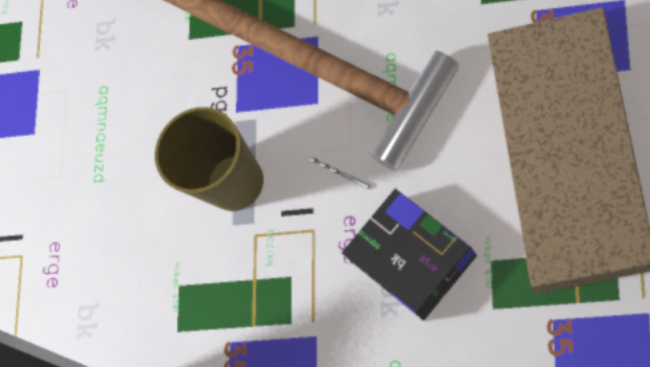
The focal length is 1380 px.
(1) I want to know how far pixel x=107, y=198 is from the camera. In feet, please. Format: JSON
Solution: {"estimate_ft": 4.3}
(2) I want to know how far the box at x=409, y=254 is from the camera. In feet, please. Format: JSON
Solution: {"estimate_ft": 3.8}
(3) The hammer at x=323, y=64 is how far from the camera in feet? Format: JSON
Solution: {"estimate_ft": 4.1}
